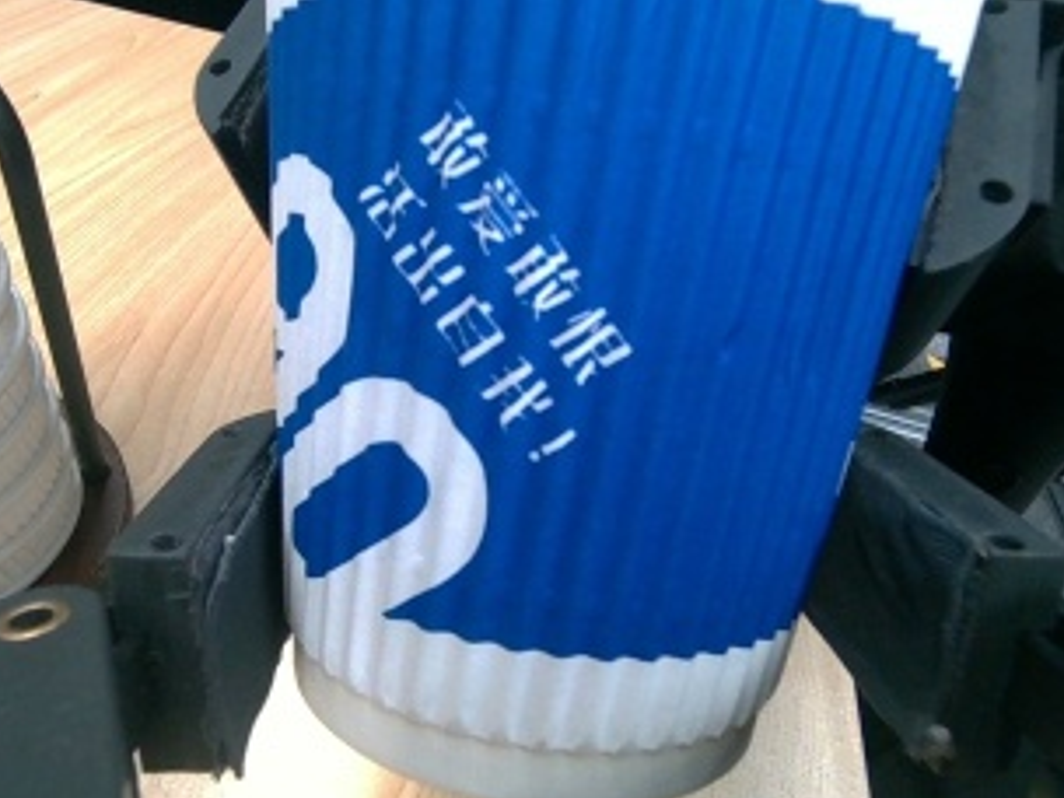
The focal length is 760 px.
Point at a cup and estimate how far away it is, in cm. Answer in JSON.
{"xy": [603, 180], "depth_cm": 5.3}
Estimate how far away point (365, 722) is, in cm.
7.3
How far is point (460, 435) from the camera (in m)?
0.061
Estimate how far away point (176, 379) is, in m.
0.274
